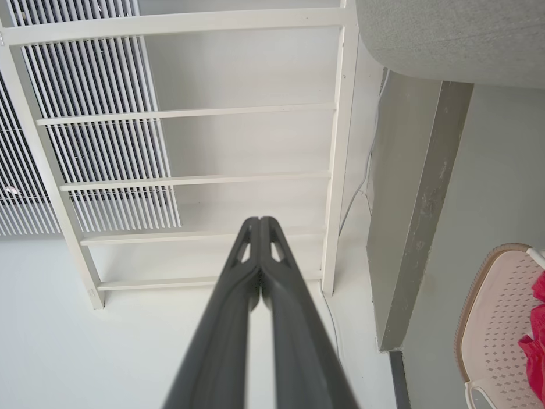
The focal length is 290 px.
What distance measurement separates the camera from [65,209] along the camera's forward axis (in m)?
0.789

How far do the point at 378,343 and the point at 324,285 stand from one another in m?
0.268

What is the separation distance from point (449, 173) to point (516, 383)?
0.420m

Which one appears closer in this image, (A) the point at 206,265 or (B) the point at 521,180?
(B) the point at 521,180

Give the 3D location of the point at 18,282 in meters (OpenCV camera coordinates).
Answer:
(-0.911, 0.281, 0.938)

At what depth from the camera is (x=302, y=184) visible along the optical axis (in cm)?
93.6

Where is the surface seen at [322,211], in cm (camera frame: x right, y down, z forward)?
(17.0, 2.5, 98.9)

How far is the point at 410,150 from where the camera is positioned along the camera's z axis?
0.709 metres

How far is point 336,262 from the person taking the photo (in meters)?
1.092

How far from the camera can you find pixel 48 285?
0.948 m

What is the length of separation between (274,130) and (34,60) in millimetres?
651

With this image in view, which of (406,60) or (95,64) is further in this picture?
(95,64)

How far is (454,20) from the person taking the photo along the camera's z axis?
20.2cm

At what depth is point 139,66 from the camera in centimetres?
68.6

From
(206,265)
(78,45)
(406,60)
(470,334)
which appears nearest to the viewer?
(406,60)

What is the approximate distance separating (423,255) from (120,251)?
3.221ft

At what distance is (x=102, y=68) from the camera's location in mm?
684

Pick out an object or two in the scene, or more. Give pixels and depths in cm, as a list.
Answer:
- basket (495, 320): 45.2 cm
